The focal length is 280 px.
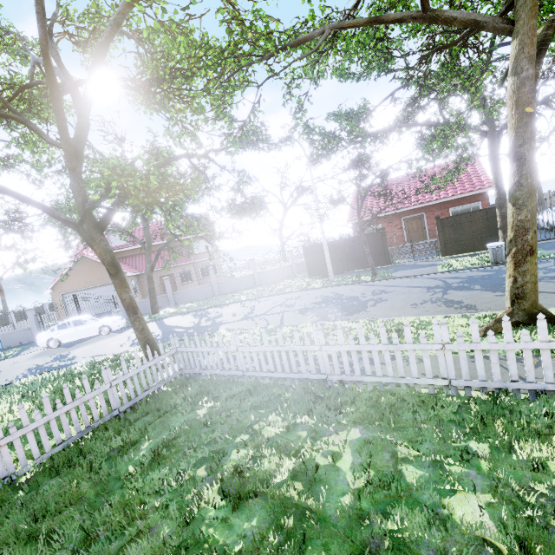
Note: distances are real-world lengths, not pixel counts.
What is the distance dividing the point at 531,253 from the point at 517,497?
205 inches

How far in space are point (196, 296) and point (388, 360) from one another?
20805 millimetres

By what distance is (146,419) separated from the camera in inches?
214

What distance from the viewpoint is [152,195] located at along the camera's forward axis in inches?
253

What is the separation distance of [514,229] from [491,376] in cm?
340

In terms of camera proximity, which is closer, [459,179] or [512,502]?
[512,502]

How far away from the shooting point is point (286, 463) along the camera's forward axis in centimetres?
346

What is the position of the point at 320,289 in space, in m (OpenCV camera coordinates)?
(2.61, 0.71, 16.84)

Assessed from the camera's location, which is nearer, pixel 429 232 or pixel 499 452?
pixel 499 452

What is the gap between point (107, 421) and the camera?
5.35 m

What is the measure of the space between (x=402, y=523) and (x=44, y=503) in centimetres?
441

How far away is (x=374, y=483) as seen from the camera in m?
2.90

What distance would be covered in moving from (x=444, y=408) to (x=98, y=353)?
13.9 m

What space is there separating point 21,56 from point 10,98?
4.96 m

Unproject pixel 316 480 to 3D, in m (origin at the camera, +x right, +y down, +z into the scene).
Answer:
(0.45, 2.30, 3.13)

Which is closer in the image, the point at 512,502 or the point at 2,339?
the point at 512,502

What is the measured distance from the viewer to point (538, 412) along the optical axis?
346 centimetres

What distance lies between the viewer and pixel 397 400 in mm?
4449

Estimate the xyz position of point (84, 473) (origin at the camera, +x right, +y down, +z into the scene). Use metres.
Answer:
(-2.85, 2.89, 4.10)

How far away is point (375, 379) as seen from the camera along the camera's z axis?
190 inches

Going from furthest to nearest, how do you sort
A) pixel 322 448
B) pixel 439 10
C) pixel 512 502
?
1. pixel 439 10
2. pixel 322 448
3. pixel 512 502

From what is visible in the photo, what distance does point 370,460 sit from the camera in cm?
332

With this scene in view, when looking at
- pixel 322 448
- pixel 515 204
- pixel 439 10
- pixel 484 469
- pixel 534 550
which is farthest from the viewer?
pixel 439 10
